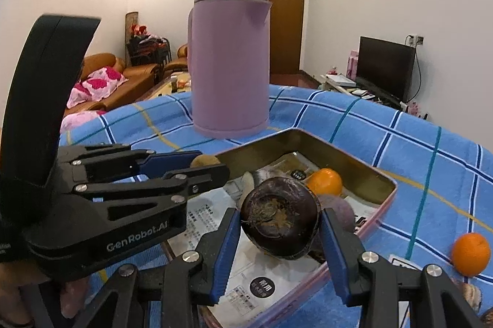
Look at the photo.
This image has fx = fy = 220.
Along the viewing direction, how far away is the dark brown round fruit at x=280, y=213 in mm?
~111 mm
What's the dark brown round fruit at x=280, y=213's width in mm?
~42 mm
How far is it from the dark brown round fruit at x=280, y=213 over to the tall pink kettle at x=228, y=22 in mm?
~270 mm
